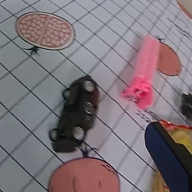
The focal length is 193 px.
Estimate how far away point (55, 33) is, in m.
0.234
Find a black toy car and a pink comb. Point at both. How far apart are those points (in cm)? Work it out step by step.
Black toy car: at (77, 114), depth ≈ 15.6 cm
Pink comb: at (144, 73), depth ≈ 20.8 cm
Gap across the image ≈ 8.5 cm
Depth gap = 20.8 − 15.6 = 5.2 cm
Total distance = √(gap across the image² + depth gap²) = √(8.5² + 5.2²) = 10.0 cm
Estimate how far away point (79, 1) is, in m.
0.277
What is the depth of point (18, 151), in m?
0.156
